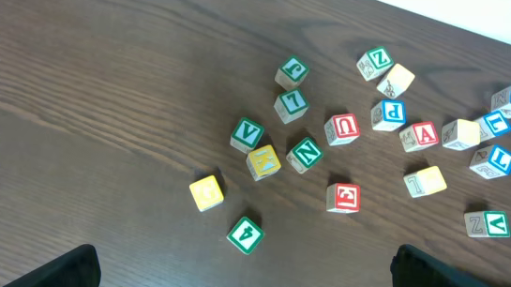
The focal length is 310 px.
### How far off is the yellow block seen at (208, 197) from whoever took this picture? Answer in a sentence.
The camera sees the yellow block seen at (208, 197) at a depth of 33.7 centimetres.

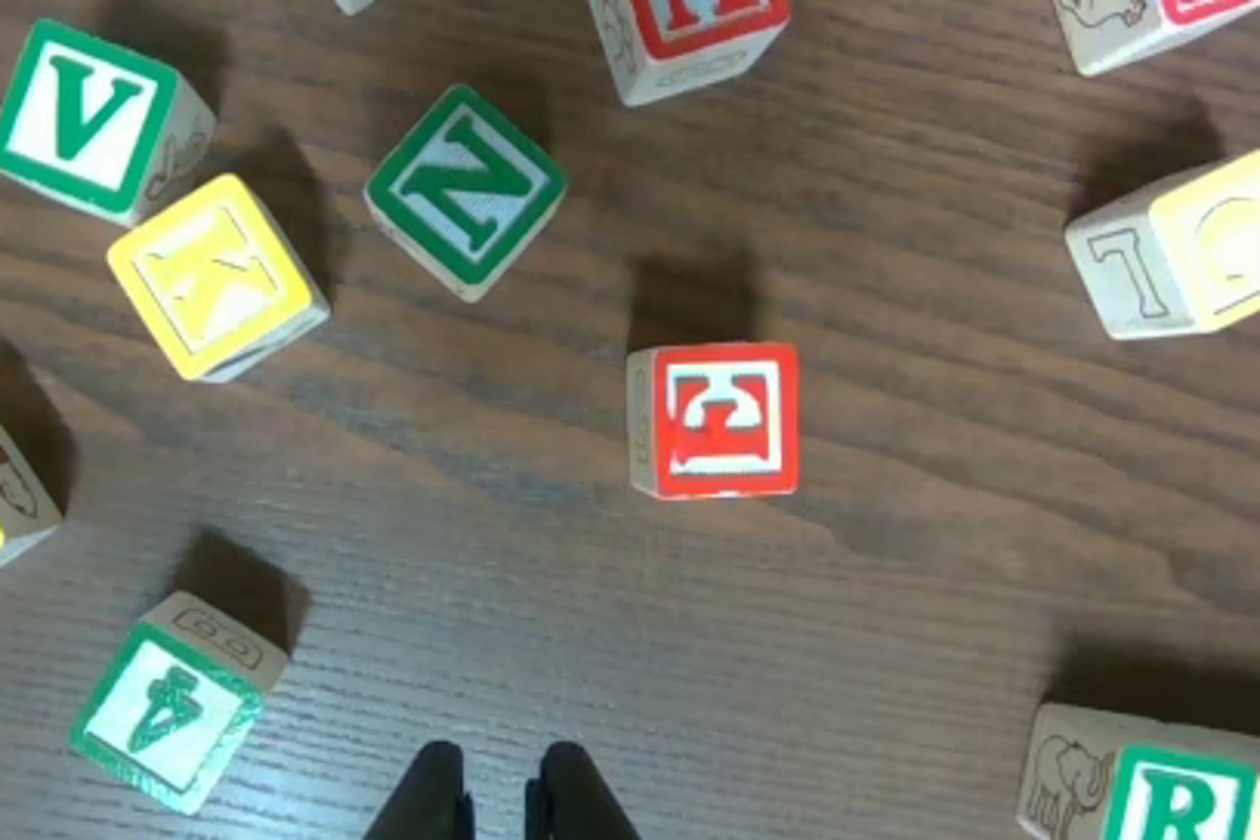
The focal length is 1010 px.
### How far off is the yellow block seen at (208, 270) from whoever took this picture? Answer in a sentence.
The camera sees the yellow block seen at (208, 270) at a depth of 19.3 centimetres.

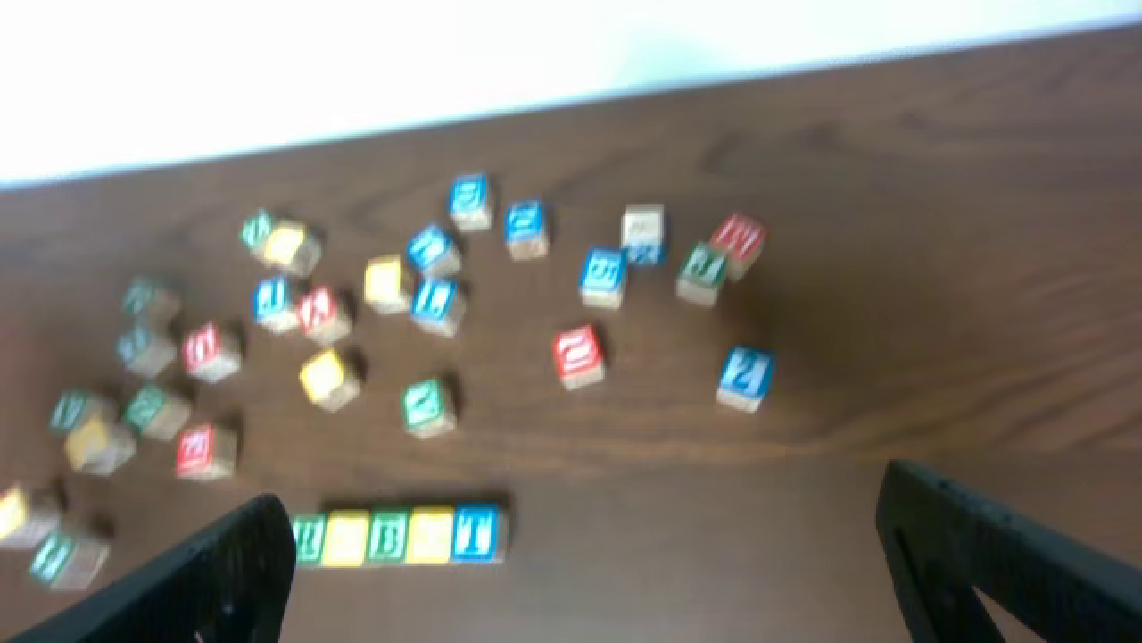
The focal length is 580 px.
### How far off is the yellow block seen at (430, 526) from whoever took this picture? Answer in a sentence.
The camera sees the yellow block seen at (430, 526) at a depth of 38.5 centimetres.

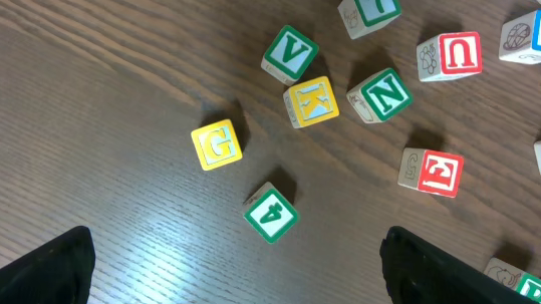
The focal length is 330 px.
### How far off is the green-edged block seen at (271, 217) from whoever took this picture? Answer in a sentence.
The camera sees the green-edged block seen at (271, 217) at a depth of 23.2 centimetres.

